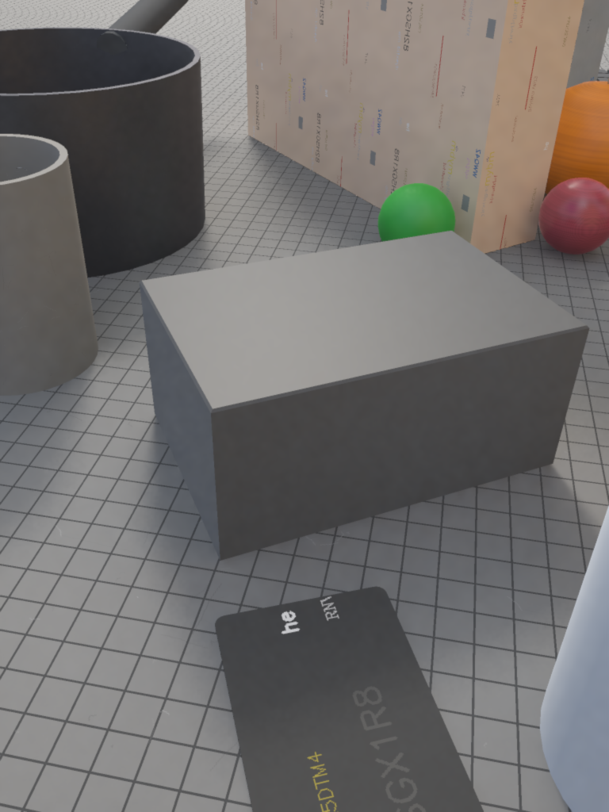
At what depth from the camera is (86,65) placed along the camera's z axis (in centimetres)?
50.0

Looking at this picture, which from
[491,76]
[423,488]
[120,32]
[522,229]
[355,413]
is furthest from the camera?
[120,32]

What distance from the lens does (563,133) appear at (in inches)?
18.44

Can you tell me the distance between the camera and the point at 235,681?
0.700 ft

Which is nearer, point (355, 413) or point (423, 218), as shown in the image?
point (355, 413)

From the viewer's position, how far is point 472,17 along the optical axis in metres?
0.387

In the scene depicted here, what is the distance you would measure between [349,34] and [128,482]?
336mm

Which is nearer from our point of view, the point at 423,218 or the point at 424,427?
the point at 424,427

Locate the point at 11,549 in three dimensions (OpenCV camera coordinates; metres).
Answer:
(-0.096, 0.047, 0.253)

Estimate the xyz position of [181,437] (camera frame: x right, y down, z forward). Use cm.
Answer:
(-4.2, 1.1, 26.6)

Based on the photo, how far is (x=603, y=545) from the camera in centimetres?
16.5

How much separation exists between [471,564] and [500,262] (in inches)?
9.36

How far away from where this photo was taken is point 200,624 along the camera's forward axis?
9.05 inches

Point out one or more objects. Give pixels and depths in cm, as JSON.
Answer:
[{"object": "box", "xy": [353, 383], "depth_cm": 23.0}, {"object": "mug", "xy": [40, 270], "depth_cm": 30.1}]

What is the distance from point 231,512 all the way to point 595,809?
125mm

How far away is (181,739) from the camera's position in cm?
20.0

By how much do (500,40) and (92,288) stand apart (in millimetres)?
240

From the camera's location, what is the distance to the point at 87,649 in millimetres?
222
